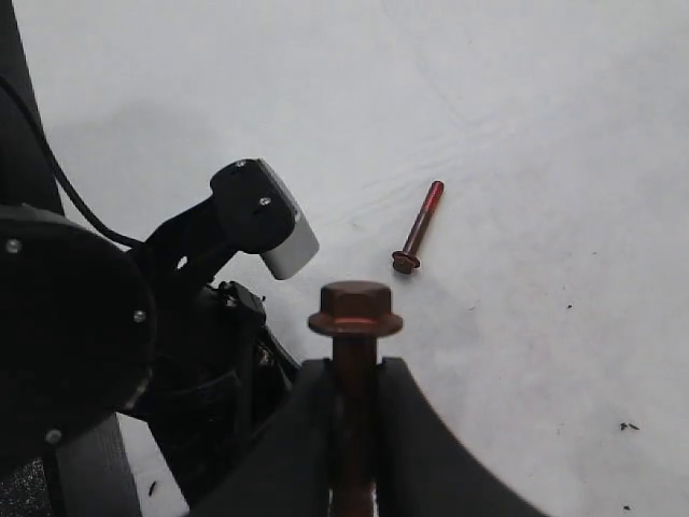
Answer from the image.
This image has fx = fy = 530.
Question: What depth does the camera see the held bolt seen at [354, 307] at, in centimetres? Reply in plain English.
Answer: The held bolt seen at [354, 307] has a depth from the camera of 10.2 centimetres.

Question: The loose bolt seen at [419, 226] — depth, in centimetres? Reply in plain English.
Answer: The loose bolt seen at [419, 226] appears at a camera distance of 37.1 centimetres.

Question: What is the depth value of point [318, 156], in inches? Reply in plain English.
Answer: Seen from the camera, point [318, 156] lies at a depth of 16.0 inches.

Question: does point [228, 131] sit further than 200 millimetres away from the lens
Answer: Yes.

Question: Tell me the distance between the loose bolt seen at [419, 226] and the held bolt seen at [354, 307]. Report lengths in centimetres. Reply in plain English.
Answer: The estimated distance from the held bolt seen at [354, 307] to the loose bolt seen at [419, 226] is 27.4 centimetres.

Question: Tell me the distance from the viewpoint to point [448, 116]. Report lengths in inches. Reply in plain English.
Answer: The camera is separated from point [448, 116] by 16.0 inches.

